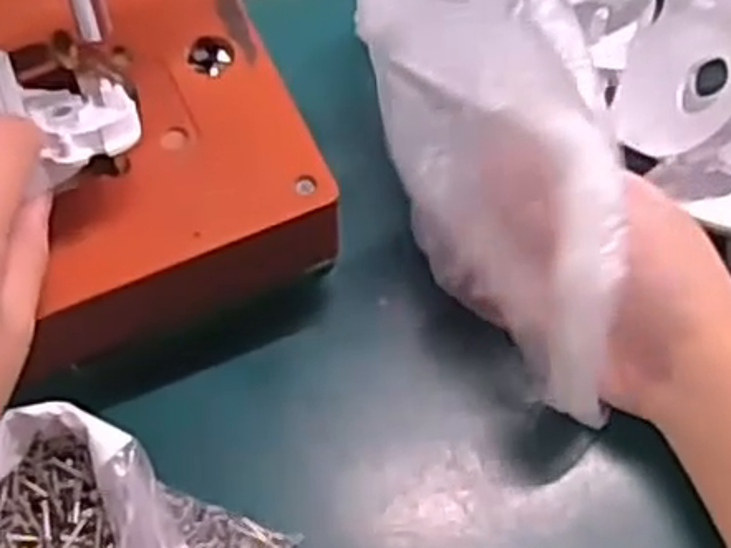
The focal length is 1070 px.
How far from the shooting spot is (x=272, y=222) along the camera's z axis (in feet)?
1.235

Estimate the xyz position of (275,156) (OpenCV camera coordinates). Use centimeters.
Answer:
(-3.3, -4.1, 38.4)

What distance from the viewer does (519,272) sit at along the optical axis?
373 mm

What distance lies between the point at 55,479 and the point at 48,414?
30 mm

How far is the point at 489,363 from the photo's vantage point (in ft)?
1.408

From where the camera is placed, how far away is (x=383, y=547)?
1.281 feet

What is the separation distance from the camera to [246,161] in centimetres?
38.4

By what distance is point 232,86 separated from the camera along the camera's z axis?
0.397 metres

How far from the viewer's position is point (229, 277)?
431 millimetres

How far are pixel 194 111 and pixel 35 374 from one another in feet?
0.386

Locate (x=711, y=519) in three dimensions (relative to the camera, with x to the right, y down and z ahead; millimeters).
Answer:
(123, 89, 383)

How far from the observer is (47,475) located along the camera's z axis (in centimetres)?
36.6

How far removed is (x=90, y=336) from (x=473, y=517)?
164mm

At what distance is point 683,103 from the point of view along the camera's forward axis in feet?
1.445

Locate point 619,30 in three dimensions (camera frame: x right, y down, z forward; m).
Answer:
(0.110, -0.105, 0.488)
